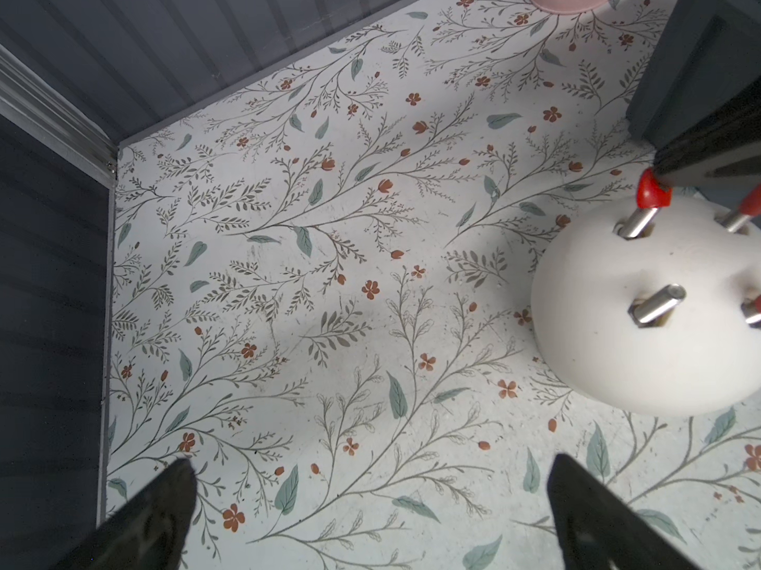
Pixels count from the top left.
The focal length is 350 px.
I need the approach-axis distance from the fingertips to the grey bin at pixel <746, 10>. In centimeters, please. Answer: Around 17.9cm forward.
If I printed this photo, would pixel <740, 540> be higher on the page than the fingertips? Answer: No.
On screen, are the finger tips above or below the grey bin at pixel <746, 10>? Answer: The finger tips appear below the grey bin at pixel <746, 10> in the image.
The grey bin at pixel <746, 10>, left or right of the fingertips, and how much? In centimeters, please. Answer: Should be 21.7cm right.
